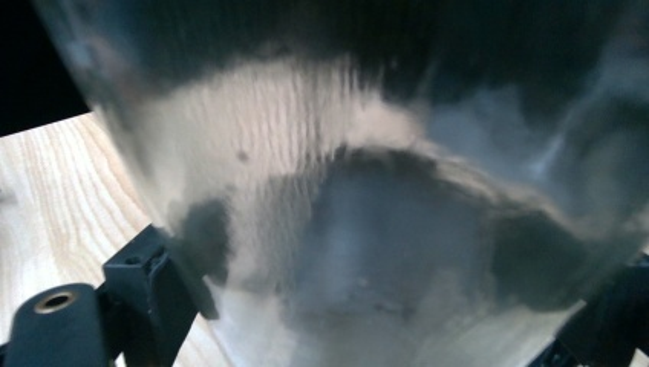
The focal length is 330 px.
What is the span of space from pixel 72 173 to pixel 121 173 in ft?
0.158

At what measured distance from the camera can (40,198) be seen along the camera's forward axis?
12.19 inches

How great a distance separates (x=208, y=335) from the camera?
0.228 metres

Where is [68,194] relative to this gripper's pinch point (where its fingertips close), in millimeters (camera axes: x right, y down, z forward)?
(-251, 5, 200)

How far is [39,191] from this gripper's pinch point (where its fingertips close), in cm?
34.6

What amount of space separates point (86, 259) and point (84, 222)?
1.63 inches

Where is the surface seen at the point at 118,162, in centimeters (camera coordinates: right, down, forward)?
(-21.5, -2.1, 34.7)

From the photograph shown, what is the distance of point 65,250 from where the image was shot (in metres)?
0.270

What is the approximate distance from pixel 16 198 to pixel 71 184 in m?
0.044

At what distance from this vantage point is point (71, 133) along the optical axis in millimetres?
378

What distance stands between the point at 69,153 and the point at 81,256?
5.82 inches

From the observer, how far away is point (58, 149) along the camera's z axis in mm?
359

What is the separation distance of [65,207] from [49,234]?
3.1cm

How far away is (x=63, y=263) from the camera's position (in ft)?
0.859

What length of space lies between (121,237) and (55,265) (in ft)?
0.158

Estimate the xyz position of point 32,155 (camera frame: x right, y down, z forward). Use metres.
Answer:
(-0.309, -0.030, 0.351)

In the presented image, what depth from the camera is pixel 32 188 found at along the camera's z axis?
1.042ft

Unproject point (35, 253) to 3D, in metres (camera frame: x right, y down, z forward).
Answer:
(-0.233, 0.057, 0.268)

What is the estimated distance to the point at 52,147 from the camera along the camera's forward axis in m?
0.360

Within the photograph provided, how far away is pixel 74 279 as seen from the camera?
25.2 centimetres
